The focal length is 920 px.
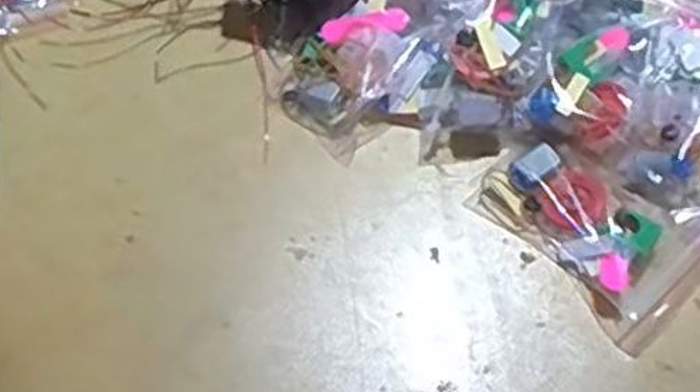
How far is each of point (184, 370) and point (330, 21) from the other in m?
0.213

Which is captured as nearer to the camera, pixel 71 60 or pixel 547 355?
pixel 547 355

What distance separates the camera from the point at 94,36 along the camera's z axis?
56.2cm

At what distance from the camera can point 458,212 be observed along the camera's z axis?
1.628 ft

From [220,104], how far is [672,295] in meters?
0.269

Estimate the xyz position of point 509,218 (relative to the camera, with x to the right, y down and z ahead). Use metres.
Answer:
(0.085, 0.012, 0.491)

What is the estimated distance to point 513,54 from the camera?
0.505 m

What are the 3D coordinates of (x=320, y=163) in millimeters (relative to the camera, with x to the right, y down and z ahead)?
(-16, -18, 516)

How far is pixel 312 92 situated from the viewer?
52.2 centimetres

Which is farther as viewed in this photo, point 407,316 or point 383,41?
point 383,41

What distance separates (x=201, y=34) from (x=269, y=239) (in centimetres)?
14.5

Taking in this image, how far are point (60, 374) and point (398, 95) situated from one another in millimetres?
234

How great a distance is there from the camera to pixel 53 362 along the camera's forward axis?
0.469 meters

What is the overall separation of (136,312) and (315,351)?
0.097 meters

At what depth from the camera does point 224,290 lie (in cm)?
48.1

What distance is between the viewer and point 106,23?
0.566 metres

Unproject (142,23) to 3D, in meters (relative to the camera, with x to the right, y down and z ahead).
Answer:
(-0.128, -0.107, 0.562)

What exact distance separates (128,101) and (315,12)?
0.401 ft

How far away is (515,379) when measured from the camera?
0.452 metres

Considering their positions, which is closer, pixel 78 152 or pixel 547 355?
pixel 547 355

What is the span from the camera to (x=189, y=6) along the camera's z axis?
0.568 meters
